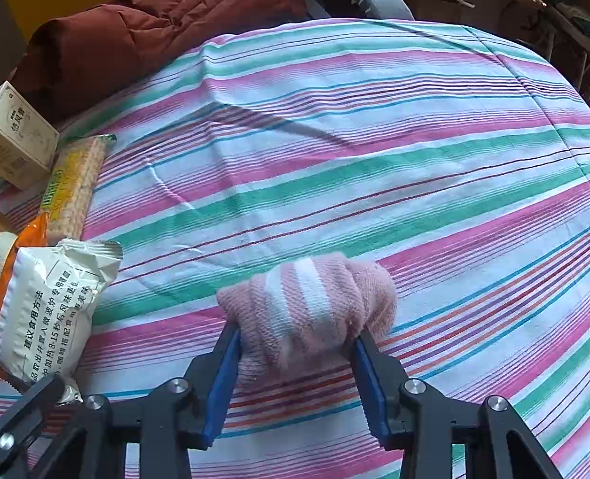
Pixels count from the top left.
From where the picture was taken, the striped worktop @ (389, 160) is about 6.9 in away.
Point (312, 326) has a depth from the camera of 3.9 in.
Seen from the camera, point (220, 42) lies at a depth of 9.2 in.
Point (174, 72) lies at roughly 8.6 in from the camera.
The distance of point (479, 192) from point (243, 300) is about 6.5 in.
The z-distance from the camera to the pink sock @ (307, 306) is 4.0 in.
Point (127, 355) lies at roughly 5.5 in from the camera.
